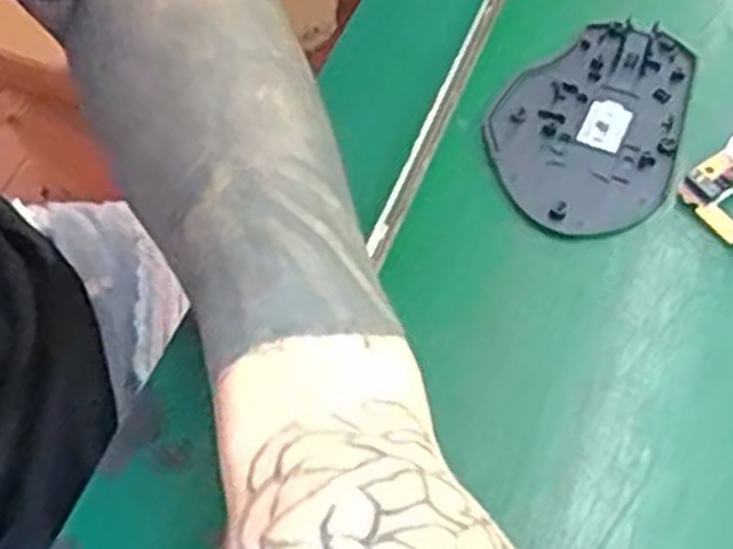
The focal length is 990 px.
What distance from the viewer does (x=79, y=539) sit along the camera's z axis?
30.1cm

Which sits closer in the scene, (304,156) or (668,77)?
(304,156)

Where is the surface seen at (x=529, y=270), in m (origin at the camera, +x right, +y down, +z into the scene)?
(0.058, -0.001, 0.350)

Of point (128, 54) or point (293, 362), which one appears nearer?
point (293, 362)

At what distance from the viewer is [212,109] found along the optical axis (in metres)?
0.297

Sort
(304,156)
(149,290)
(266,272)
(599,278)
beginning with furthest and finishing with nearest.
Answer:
(149,290), (599,278), (304,156), (266,272)

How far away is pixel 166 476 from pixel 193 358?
1.52 inches

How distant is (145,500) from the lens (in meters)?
0.307

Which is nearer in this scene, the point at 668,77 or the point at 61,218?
the point at 668,77

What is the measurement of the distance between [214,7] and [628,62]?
0.182m

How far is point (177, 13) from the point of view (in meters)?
0.313

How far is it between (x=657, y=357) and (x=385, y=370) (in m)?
0.124

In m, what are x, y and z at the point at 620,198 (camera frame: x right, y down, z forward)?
(0.095, -0.028, 0.366)

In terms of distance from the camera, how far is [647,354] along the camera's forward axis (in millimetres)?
334

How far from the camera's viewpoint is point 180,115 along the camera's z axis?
0.296 meters

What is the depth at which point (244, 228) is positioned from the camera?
0.881 ft

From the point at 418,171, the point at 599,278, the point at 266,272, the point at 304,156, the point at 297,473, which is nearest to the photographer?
the point at 297,473

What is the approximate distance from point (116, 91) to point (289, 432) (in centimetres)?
13.8

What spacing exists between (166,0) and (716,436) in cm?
22.7

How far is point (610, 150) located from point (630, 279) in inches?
2.34

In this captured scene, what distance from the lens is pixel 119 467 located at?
1.026 ft

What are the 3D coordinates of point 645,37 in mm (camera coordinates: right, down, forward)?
(118, -100, 409)

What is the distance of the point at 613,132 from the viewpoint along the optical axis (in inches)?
15.09
